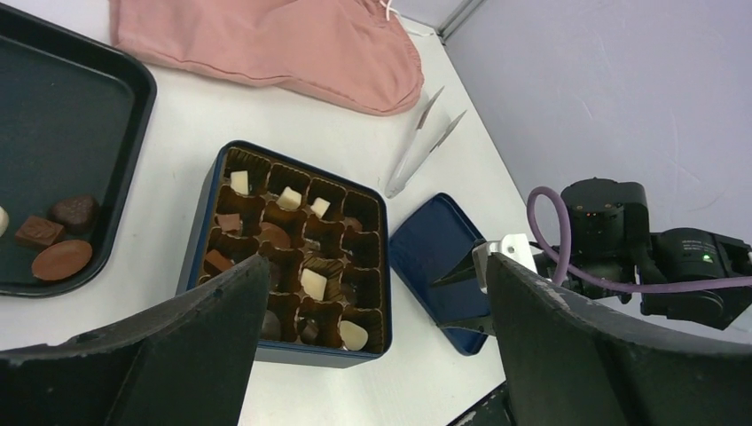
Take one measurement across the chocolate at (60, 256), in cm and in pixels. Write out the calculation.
Real size ≈ 2.5 cm
Opposite edges: (54, 244), (70, 276)
Apparent size = √((70 − 54)² + (276 − 244)²) = 36 px
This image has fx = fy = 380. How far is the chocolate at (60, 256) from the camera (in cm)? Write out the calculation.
Depth = focal length × real size ÷ apparent size = 380 × 2.5 ÷ 36 = 26.4 cm
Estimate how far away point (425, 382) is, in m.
0.431
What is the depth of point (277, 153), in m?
0.373
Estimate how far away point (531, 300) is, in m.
0.103
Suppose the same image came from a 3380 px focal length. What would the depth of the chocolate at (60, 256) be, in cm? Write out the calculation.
Depth = focal length × real size ÷ apparent size = 3380 × 2.5 ÷ 36 = 234.7 cm
